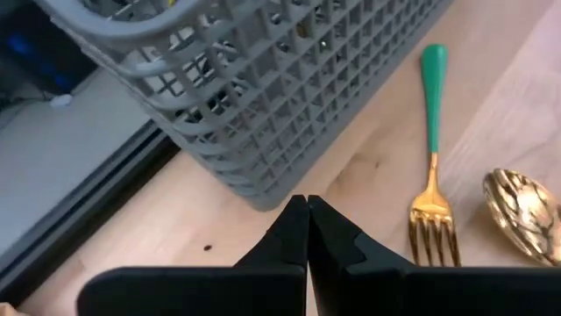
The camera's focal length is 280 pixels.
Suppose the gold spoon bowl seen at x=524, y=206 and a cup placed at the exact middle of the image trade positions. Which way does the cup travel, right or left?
Right
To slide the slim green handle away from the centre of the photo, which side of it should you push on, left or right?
Left
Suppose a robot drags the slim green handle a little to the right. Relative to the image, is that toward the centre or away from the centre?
Away from the centre
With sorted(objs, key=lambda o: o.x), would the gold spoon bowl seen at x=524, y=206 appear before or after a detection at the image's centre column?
After
